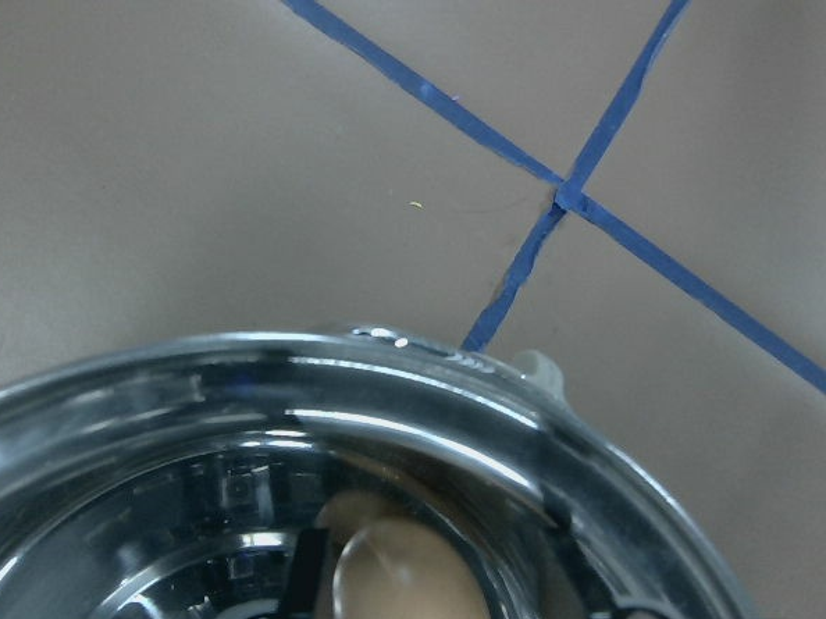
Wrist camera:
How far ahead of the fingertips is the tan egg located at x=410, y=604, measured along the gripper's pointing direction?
0.8 centimetres.
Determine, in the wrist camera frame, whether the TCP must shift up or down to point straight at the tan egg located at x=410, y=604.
Down.
